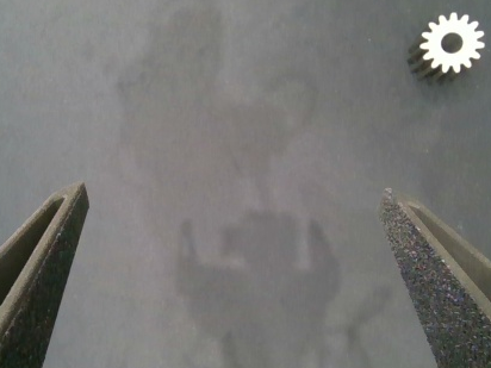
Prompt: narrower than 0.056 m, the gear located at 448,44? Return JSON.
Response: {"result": true}

